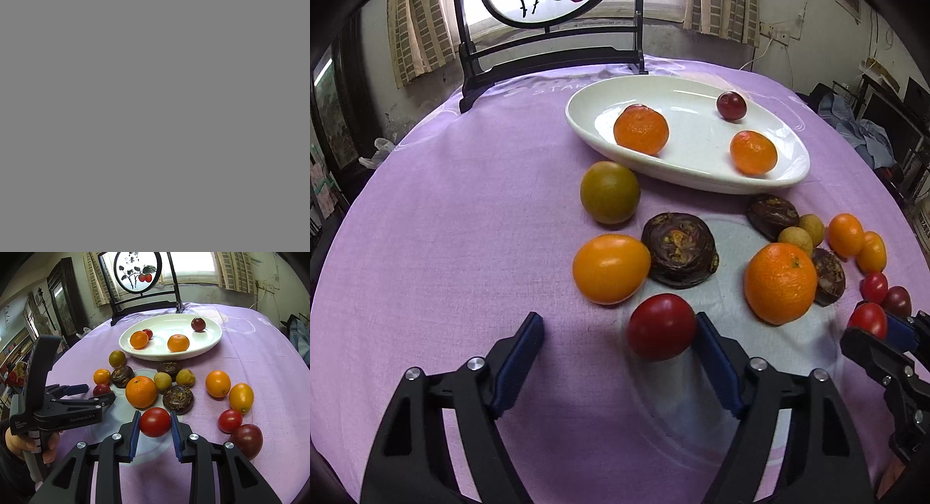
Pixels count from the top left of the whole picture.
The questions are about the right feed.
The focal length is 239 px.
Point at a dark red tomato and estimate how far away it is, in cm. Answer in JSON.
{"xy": [661, 326], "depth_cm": 9.4}
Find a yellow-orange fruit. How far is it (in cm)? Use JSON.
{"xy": [610, 268], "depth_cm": 10.6}
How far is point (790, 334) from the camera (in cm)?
11.1
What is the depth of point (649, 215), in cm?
16.0
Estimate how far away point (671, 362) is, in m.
0.108
